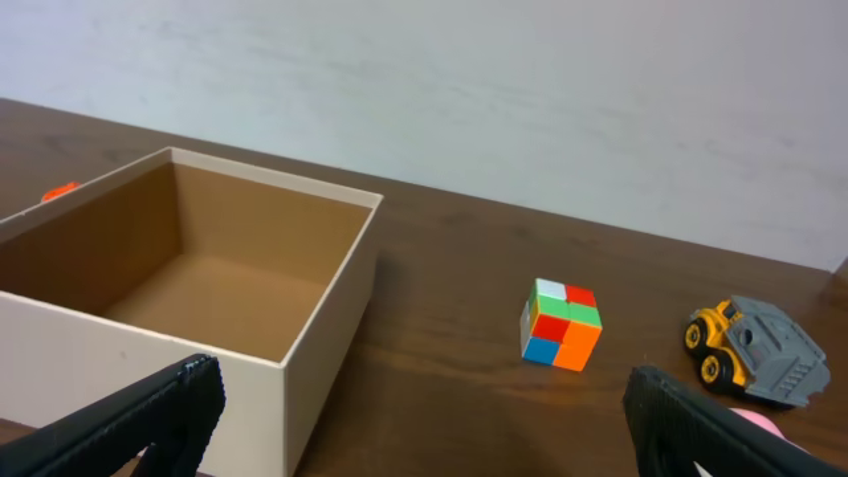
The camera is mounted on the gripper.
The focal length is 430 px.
Looking down the gripper's axis, the fingertips are behind the multicoloured cube by 201 mm.
The along-axis distance from the fingertips to the toy located at 755,350 works out to 192 mm.
Laterally, the multicoloured cube lies away from the gripper tips by 106 mm to the right.
